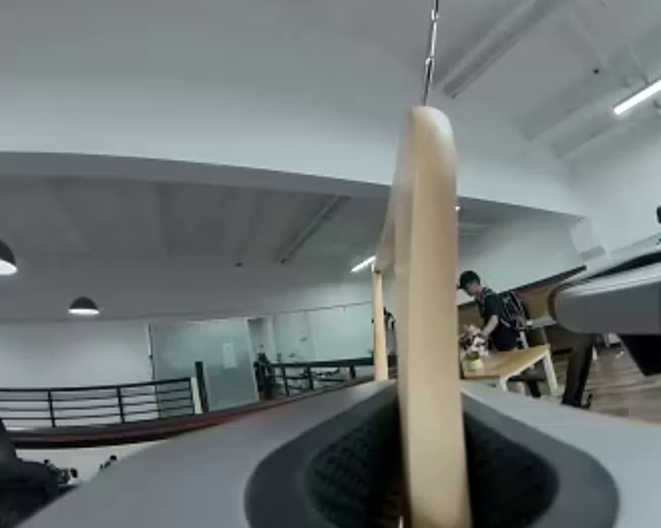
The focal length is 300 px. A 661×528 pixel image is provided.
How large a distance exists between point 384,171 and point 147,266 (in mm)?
5165

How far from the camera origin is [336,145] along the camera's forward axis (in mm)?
1943

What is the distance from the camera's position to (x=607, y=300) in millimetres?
108

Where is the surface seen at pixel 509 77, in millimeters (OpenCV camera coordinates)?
(1854, -2040, 2514)

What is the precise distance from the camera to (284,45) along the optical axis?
2016mm

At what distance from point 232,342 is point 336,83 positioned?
559.1 centimetres

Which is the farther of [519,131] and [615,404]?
[519,131]

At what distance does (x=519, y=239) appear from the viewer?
4516 mm

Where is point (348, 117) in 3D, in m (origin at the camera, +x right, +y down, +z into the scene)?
(0.099, -1.064, 2.062)

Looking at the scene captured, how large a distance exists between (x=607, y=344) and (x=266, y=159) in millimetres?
4978

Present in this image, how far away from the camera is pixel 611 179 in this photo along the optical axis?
295.0 centimetres

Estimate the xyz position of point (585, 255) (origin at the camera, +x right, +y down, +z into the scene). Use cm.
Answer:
(373.8, -3.8, 348.0)

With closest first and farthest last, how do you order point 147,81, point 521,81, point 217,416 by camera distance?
point 217,416 → point 147,81 → point 521,81

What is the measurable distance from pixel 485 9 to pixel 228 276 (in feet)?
19.274

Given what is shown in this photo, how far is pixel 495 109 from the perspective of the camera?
298.9 centimetres

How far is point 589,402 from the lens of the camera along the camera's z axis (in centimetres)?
106.1

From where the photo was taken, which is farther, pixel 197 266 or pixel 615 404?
pixel 197 266

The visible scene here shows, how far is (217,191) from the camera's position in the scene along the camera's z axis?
13.089 ft

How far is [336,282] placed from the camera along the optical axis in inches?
270.22

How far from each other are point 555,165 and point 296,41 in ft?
12.366

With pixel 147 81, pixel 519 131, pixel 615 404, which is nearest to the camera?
pixel 147 81

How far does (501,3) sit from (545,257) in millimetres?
3860

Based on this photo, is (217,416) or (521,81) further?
(521,81)
